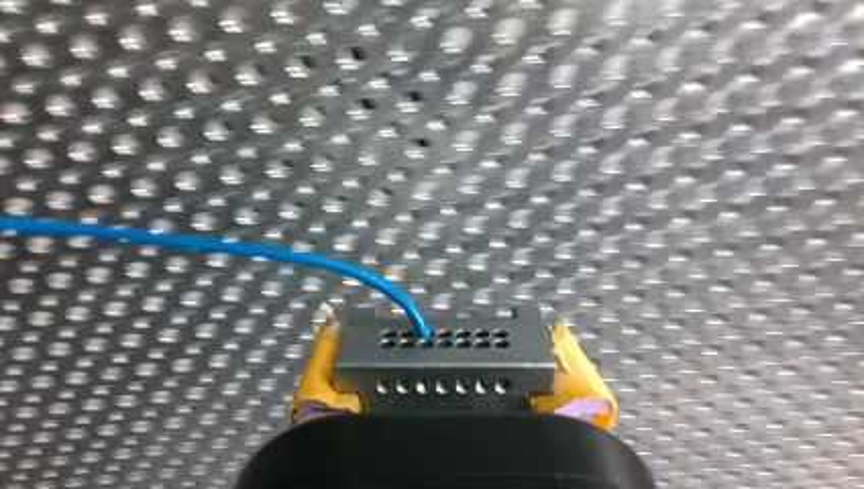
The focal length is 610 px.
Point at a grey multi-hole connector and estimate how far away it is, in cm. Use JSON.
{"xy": [475, 369], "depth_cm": 12.1}
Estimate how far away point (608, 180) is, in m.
0.262
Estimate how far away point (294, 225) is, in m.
0.277
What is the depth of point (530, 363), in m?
0.121
